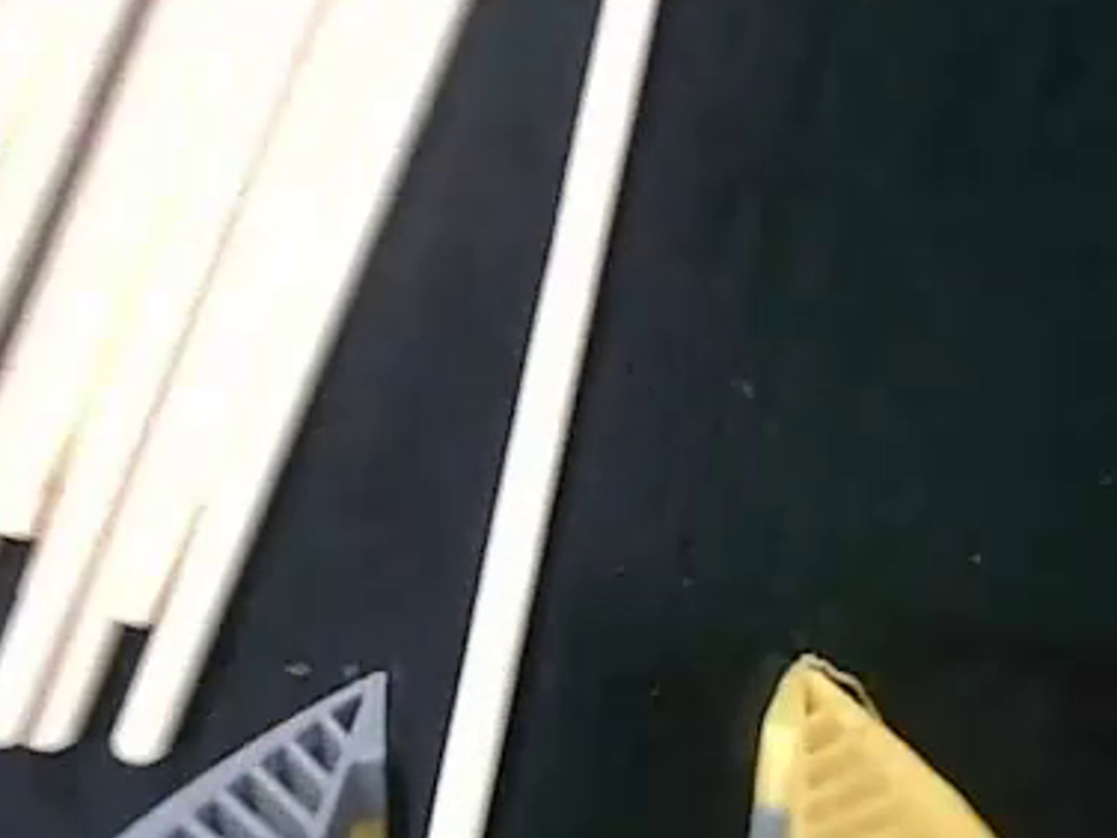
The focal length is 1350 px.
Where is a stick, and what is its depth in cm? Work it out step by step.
Position in the image: (381, 46)
Edge pixels: (230, 246), (348, 294)
Size in the image = sqrt((348 - 230)**2 + (294 - 246)**2) = 127 px
Actual size ~ 1.5 cm
Depth = focal length * actual size / size in the image = 1350 * 1.5 / 127 = 15.9 cm
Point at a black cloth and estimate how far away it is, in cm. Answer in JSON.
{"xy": [1017, 387], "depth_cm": 14.6}
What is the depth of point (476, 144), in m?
0.157
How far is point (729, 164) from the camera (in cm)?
15.3
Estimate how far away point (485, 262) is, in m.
0.155
